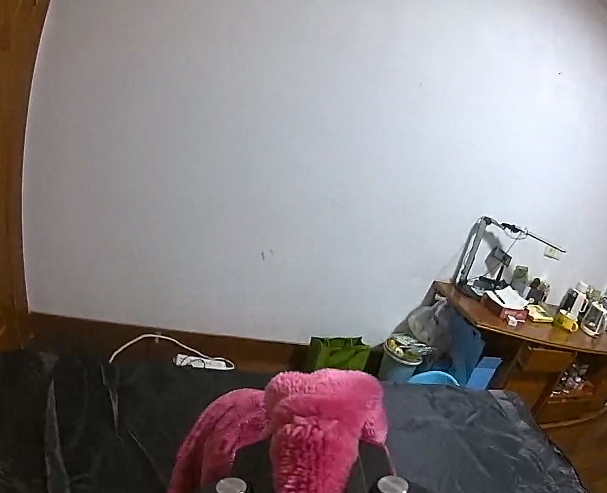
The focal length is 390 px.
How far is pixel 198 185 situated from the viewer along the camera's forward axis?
1655mm

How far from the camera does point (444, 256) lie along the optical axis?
1956 millimetres

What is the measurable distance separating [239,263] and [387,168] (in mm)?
814

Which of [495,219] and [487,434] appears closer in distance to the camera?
[487,434]

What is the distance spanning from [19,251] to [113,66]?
0.972m

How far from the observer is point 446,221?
1.894 meters

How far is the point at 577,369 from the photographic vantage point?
181.3 cm

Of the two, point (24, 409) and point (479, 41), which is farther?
point (479, 41)

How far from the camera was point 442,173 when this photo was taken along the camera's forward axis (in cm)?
181.0

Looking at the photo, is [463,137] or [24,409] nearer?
[24,409]

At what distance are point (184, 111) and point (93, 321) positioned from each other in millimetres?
1122

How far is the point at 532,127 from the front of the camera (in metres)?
1.801

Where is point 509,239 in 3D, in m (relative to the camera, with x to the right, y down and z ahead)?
(1.153, -0.072, 1.979)

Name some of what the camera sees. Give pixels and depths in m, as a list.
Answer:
- cluttered wooden desk [556, 335]: 1.733 m
- fluffy magenta fleece garment [316, 449]: 0.079 m
- black sheet-covered table [77, 449]: 0.467 m

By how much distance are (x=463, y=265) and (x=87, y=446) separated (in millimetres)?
1928

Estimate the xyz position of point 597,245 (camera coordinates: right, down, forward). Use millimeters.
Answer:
(2015, -97, 2134)

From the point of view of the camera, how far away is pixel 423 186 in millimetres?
1817

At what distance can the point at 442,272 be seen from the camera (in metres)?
1.985
